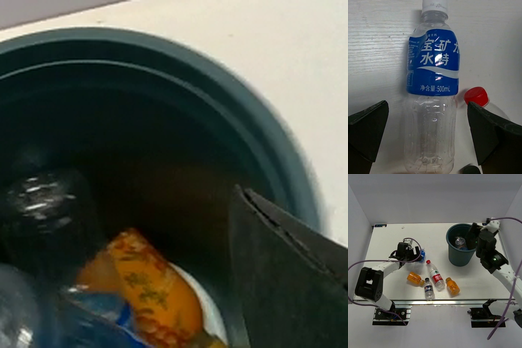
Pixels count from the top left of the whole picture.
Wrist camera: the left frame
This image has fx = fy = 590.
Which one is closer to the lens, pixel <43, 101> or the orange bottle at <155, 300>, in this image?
pixel <43, 101>
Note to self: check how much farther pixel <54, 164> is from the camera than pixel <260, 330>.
9.4 inches
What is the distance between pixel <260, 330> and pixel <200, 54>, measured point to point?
7.2 inches
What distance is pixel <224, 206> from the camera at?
13.5 inches
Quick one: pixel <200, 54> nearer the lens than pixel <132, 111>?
yes
